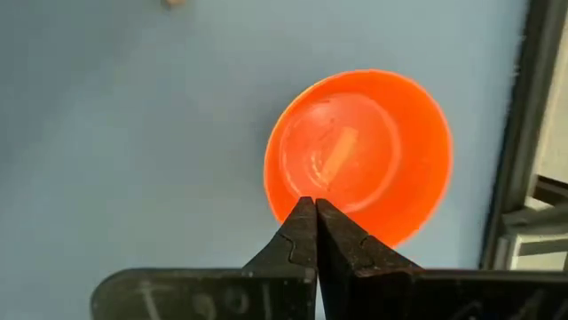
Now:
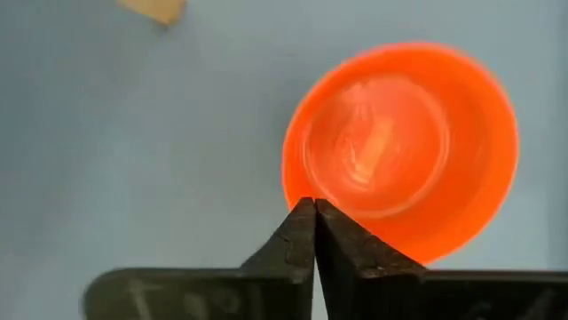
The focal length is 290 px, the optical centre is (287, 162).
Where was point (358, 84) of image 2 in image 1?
[332, 98]
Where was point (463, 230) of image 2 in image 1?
[401, 229]
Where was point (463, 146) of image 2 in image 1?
[407, 162]
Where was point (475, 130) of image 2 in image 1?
[417, 150]
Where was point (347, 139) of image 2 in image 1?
[317, 143]
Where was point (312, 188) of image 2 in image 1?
[283, 182]
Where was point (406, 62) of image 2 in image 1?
[374, 88]
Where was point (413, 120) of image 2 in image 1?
[372, 136]
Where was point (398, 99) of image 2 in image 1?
[363, 117]
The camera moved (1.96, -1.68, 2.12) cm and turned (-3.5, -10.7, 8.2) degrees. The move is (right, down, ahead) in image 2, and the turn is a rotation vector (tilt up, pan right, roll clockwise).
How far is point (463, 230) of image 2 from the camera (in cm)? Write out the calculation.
Same point in image 1: (401, 229)
Lens distortion: small
Corrected for the turn = (401, 229) rotated by (3.5, 10.7, -8.2) degrees = (476, 194)
Parallax in y = 194 - 230 = -36 px
Pixels from centre = 194 - 162 = 32 px
Depth = (focal length * move down - pixels from centre * move ahead) / parallax = (290 * (-1.68) - 32 * 2.12) / (-36) = (-487.2 - 67.84) / (-36) = -555.04 / (-36) = 15.4 cm
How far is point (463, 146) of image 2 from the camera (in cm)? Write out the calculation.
Same point in image 1: (407, 162)
Lens distortion: small
Corrected for the turn = (407, 162) rotated by (3.5, 10.7, -8.2) degrees = (474, 120)
Parallax in y = 120 - 146 = -26 px
Pixels from centre = 120 - 162 = -42 px
Depth = (focal length * move down - pixels from centre * move ahead) / parallax = (290 * (-1.68) - (-42) * 2.12) / (-26) = (-487.2 - (-89.04)) / (-26) = -398.16 / (-26) = 15.3 cm
